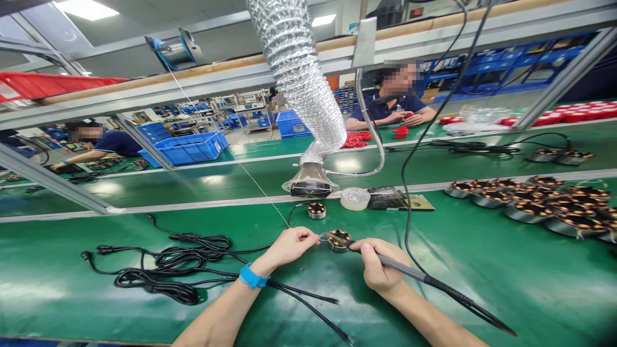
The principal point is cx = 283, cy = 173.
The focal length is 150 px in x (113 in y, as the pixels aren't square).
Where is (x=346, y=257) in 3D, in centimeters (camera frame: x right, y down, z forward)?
(14.9, 26.3, 35.7)

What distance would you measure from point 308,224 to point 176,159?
1.074 m

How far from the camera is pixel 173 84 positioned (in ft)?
1.027

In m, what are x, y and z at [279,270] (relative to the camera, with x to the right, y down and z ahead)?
(-0.009, 0.305, 0.355)

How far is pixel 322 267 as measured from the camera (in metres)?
0.345

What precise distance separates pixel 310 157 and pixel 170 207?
2.141 ft

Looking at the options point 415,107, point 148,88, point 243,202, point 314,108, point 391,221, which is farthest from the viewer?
point 415,107

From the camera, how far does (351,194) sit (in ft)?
1.725

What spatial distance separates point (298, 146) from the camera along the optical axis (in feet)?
3.584

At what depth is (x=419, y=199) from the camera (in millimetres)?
466

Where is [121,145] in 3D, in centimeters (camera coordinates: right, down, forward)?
(-139.7, -31.7, 130.3)

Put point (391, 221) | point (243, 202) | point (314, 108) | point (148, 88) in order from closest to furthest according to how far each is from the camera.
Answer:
point (314, 108), point (148, 88), point (391, 221), point (243, 202)

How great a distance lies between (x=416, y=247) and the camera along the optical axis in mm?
336

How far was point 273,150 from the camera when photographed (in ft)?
3.482

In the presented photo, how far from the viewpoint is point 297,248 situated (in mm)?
306

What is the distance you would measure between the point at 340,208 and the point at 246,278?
36.1cm

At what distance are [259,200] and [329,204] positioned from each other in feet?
0.868

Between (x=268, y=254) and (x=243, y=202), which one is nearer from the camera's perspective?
(x=268, y=254)

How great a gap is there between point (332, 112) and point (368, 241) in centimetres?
32.2

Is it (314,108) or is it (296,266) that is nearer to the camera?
(314,108)

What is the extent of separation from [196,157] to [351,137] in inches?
42.57

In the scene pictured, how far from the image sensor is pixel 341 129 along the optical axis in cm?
37.4

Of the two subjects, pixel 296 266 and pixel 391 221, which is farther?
pixel 391 221
